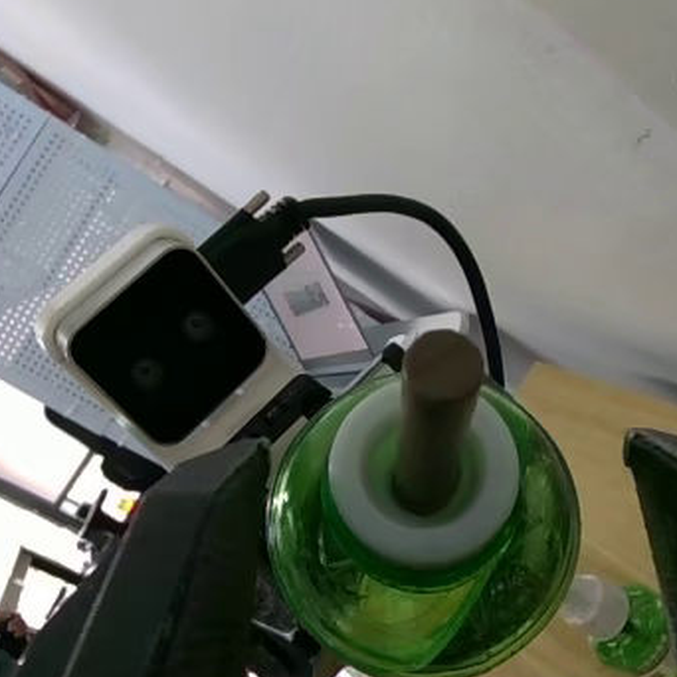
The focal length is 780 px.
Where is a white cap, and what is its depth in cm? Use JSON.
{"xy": [596, 606], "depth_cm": 37.3}
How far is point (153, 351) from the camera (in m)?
0.204
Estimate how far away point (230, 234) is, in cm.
22.9
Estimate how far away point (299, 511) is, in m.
0.102
